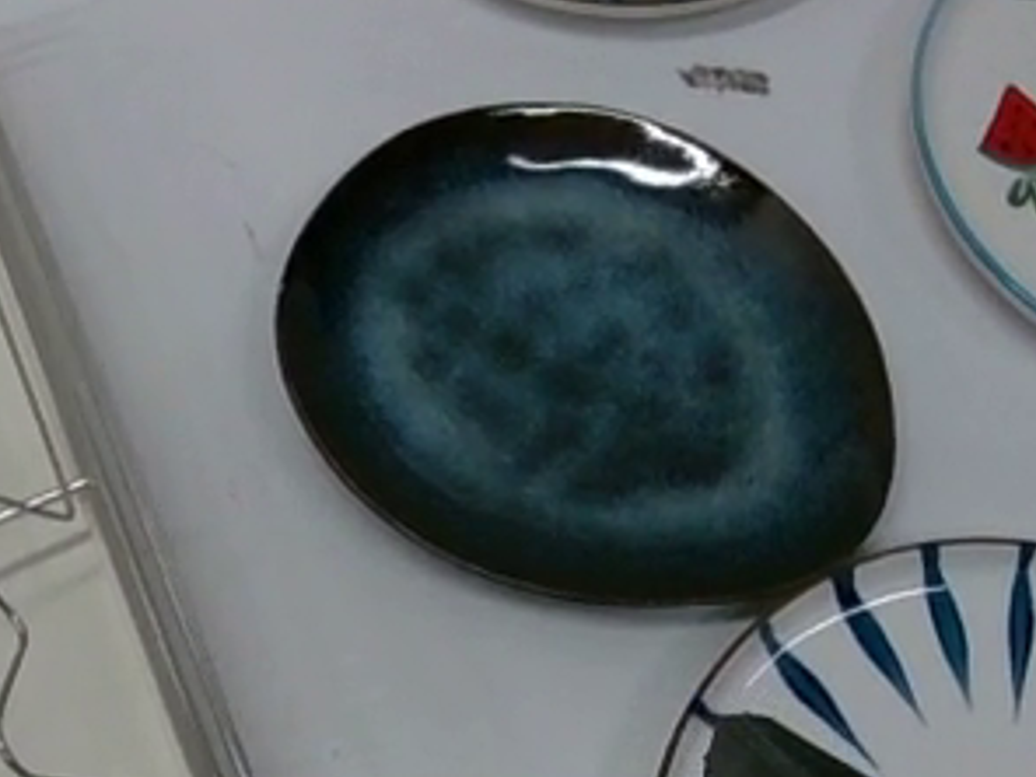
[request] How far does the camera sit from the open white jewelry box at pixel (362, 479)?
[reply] Open white jewelry box not found
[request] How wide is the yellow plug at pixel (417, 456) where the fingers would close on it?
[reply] Not in frame
